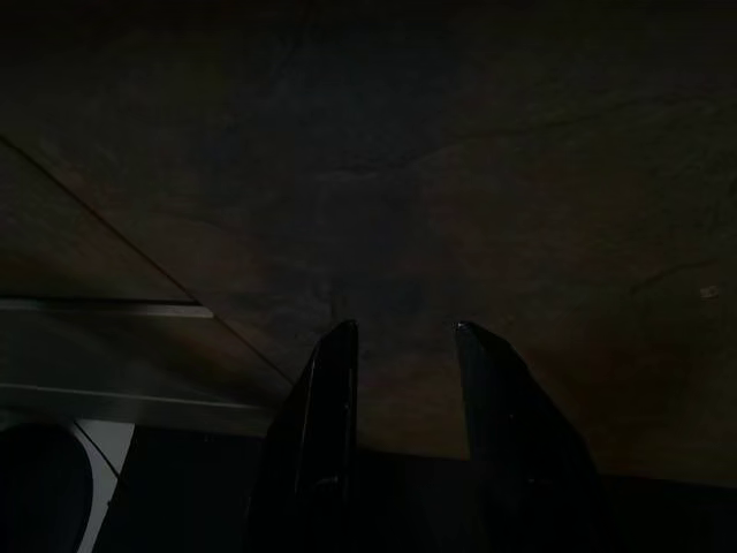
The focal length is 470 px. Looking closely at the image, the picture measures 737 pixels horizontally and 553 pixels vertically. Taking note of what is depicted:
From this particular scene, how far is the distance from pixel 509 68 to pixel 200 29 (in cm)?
6.1

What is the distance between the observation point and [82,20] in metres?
0.093

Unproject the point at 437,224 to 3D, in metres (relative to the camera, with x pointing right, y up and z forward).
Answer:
(0.022, 0.013, 0.141)

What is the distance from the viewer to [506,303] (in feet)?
0.600

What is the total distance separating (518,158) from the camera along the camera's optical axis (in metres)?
0.112

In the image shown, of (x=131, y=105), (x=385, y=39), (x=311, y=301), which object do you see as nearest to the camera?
(x=385, y=39)

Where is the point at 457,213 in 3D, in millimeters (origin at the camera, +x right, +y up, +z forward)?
(27, 15, 135)

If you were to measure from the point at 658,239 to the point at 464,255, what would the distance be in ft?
0.186

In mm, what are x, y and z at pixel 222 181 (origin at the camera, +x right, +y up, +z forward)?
(-41, 24, 136)

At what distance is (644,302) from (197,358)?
280 mm

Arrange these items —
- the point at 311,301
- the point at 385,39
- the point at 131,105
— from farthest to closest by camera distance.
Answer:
the point at 311,301 > the point at 131,105 > the point at 385,39

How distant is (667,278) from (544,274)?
1.57 inches

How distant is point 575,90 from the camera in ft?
0.305

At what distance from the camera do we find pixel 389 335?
23.4 cm

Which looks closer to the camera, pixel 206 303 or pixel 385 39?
pixel 385 39

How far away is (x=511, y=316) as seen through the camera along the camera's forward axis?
0.193 metres

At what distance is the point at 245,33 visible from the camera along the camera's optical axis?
91mm

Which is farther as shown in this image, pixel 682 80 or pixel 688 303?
pixel 688 303

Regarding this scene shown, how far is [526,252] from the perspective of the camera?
0.490 ft

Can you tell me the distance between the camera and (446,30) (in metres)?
0.085

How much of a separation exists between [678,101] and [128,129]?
128mm

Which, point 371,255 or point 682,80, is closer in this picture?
point 682,80

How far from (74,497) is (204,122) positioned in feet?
3.112
